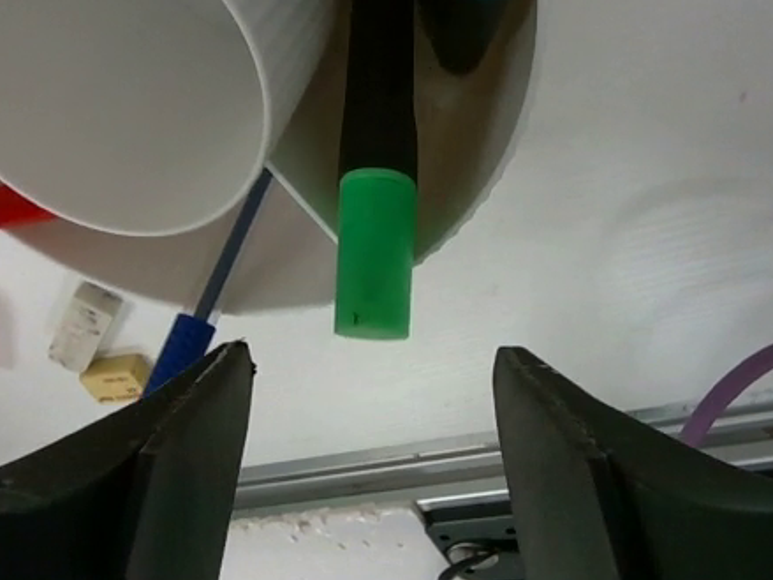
Does the hand show up to the left of the white round plastic tub seen at (287, 267) in the frame? Yes or no?
Answer: no
For moving the green highlighter seen at (375, 177) to the white round plastic tub seen at (287, 267), state the direction in the image: up or down.
Answer: down
